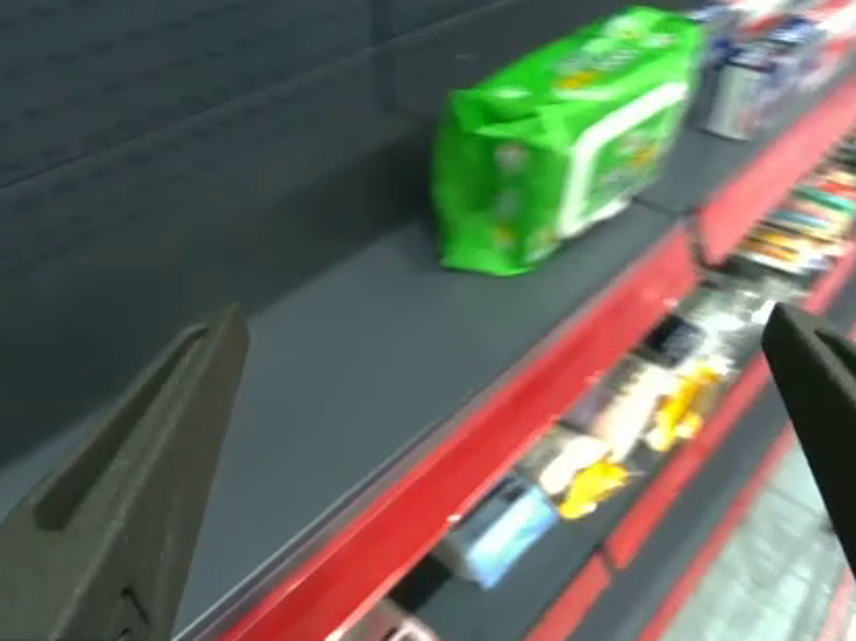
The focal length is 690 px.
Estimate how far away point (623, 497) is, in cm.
80.4
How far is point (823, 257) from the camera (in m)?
1.111
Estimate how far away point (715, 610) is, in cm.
122.2
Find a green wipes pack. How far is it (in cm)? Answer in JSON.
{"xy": [558, 134], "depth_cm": 36.2}
